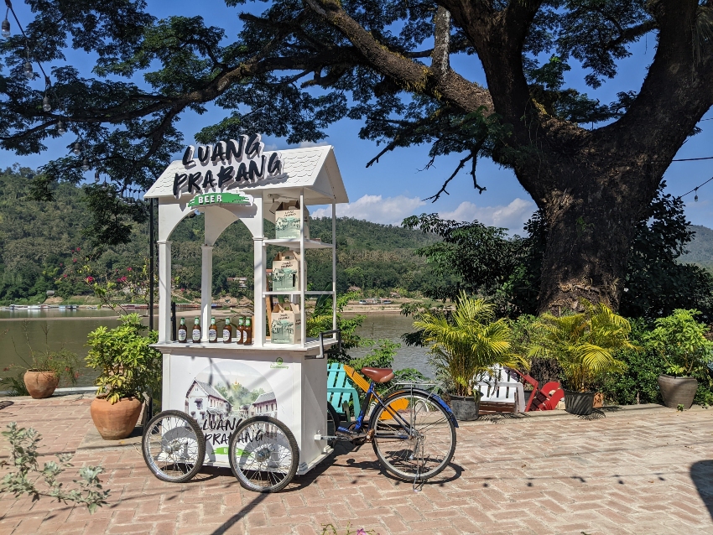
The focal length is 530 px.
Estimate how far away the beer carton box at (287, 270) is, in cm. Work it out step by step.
Endpoints: (285, 250), (285, 290)
Physical size ~ 34.0 cm
Size in pixels = 290 - 250 = 40 px
Distance from the camera = focal length * physical size / size in pixels = 530 * 34.0 / 40 = 450.5 cm
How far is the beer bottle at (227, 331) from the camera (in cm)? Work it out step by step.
Endpoints: (228, 317), (226, 343)
Physical size ~ 22.2 cm
Size in pixels = sqrt((228 - 226)**2 + (343 - 317)**2) = 26 px
Distance from the camera = focal length * physical size / size in pixels = 530 * 22.2 / 26 = 452.5 cm
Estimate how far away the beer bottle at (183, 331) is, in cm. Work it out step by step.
Endpoints: (182, 316), (182, 342)
Physical size ~ 23.3 cm
Size in pixels = 342 - 316 = 26 px
Distance from the camera = focal length * physical size / size in pixels = 530 * 23.3 / 26 = 475.0 cm
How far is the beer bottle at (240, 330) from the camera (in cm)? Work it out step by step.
Endpoints: (240, 316), (239, 344)
Physical size ~ 23.5 cm
Size in pixels = sqrt((240 - 239)**2 + (344 - 316)**2) = 28 px
Distance from the camera = focal length * physical size / size in pixels = 530 * 23.5 / 28 = 444.8 cm
